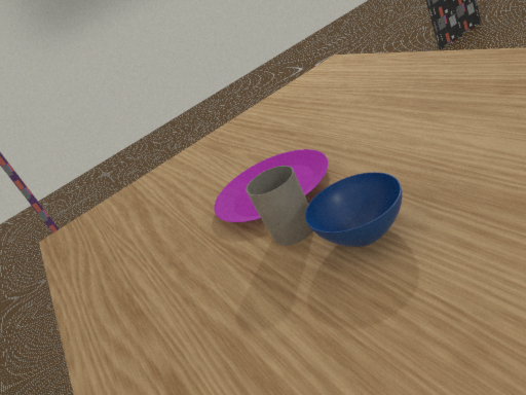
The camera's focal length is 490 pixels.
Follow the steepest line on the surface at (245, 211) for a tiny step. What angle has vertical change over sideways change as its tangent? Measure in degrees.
~3°

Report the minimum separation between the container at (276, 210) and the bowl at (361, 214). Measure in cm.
~2.7 cm

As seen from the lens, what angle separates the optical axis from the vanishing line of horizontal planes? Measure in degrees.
~26°

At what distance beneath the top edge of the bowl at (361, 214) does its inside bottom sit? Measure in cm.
~6.9 cm

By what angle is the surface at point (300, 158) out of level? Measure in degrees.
~23°

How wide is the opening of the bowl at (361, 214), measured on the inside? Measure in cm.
~15.3 cm

